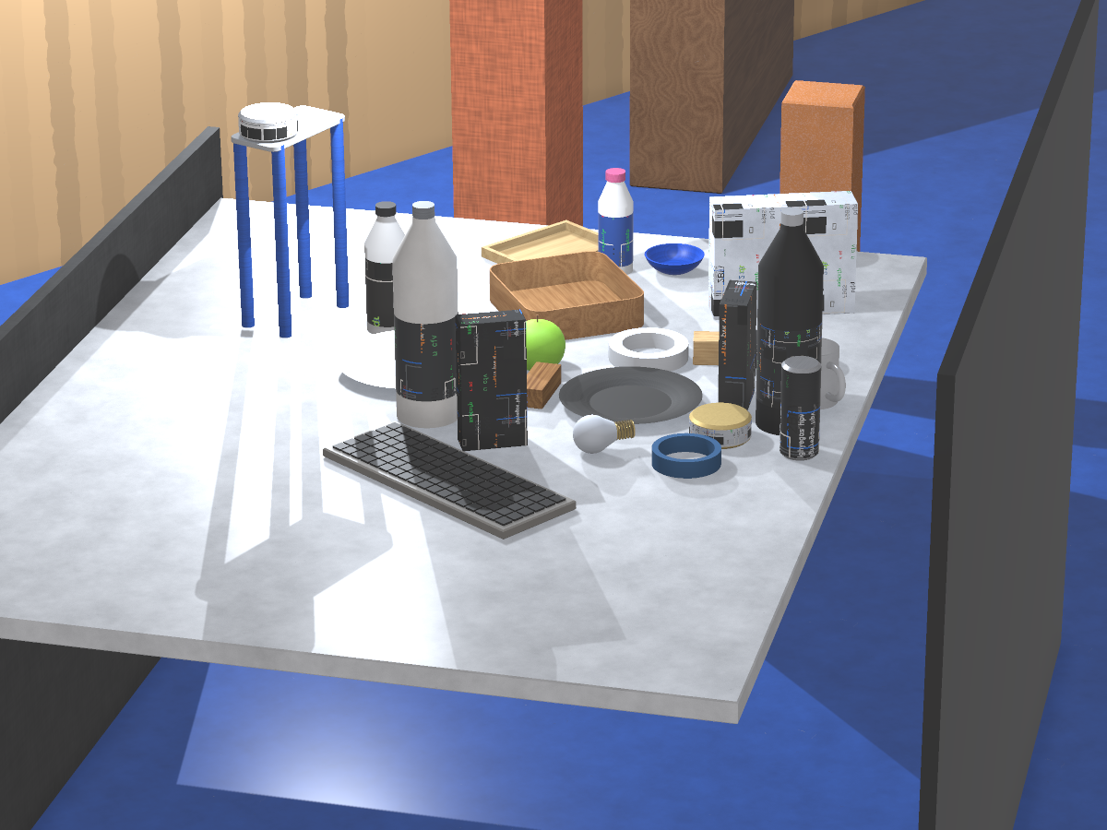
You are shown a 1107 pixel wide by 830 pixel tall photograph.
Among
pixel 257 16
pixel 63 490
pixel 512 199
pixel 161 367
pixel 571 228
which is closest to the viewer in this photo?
pixel 63 490

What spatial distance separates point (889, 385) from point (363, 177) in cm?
155.5

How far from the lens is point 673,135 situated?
7.409 meters

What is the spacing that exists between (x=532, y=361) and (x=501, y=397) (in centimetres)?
24.1

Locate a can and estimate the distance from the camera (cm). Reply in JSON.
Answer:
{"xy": [722, 423], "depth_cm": 467.7}

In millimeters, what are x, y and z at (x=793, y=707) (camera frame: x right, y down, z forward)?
(372, 453, 5355)

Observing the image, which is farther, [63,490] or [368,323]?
[368,323]

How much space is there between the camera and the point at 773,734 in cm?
527.9

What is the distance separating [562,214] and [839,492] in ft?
2.376

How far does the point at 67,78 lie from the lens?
22.799ft

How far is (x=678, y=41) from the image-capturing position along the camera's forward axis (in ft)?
24.021

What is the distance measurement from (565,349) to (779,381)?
0.373m

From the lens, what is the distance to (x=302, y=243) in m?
5.157

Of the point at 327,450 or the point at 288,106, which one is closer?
the point at 327,450

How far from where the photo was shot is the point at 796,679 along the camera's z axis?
17.847 feet

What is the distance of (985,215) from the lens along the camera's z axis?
23.984ft

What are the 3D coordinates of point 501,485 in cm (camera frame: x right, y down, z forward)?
(-6.8, 9.3, 454.5)

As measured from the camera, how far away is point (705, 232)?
7.228 metres
